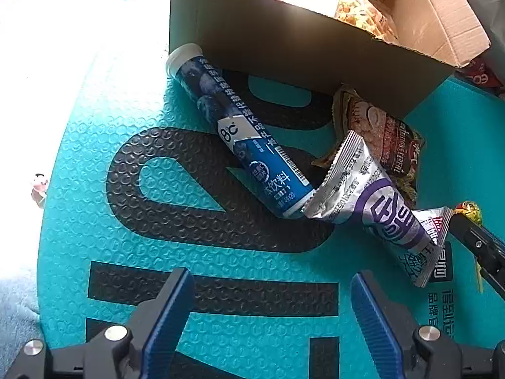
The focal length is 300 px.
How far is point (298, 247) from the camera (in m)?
0.208
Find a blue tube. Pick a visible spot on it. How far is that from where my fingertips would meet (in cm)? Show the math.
Where the fingertips would meet: pixel (269, 273), depth ~ 13.1 cm
Blue tube: pixel (288, 189), depth ~ 19.1 cm
Ahead = object depth - fingertip depth = 19.1 - 13.1 = 6.0 cm
Right of the fingertips ~ 1.2 cm
Down from the fingertips ~ -3.8 cm
Straight-line distance = sqrt(ahead**2 + right**2 + down**2) = sqrt(6.0**2 + 1.2**2 + (-3.8)**2) = 7.2 cm
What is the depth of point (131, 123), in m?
0.201
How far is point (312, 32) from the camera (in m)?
0.183
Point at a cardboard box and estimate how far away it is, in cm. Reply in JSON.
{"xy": [250, 33], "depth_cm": 19.3}
